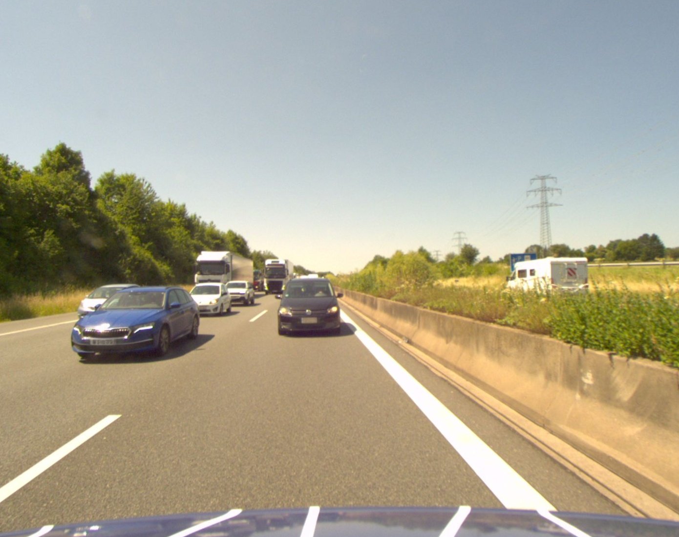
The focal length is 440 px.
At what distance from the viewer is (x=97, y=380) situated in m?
7.42

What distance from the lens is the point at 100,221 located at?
4267 centimetres

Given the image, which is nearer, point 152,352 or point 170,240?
point 152,352

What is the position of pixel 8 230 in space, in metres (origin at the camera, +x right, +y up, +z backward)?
(-21.92, 2.45, -28.18)

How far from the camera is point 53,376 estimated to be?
774 centimetres

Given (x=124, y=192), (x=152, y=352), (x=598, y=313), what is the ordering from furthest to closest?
(x=124, y=192)
(x=152, y=352)
(x=598, y=313)

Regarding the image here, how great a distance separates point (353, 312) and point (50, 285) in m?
21.4

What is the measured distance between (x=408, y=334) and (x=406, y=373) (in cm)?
347

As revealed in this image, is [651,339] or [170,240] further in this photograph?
[170,240]

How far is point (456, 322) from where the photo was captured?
8.26 m

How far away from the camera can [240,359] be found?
30.3 feet

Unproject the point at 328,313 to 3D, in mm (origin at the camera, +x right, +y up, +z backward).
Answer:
(-369, -1288, -12498)

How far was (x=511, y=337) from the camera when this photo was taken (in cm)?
607

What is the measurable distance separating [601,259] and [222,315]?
20.5 meters

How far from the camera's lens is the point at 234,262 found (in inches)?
1486

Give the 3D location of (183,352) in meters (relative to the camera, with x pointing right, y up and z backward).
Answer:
(-3.75, -2.02, -10.32)

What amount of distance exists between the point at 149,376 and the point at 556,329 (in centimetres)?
661

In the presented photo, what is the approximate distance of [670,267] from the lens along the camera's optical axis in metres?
35.5

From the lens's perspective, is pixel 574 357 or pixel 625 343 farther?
pixel 574 357

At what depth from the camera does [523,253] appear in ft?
162

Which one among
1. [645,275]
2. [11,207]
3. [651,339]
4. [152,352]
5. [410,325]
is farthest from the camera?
[645,275]

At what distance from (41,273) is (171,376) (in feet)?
93.6

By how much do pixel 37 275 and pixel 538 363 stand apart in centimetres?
3331
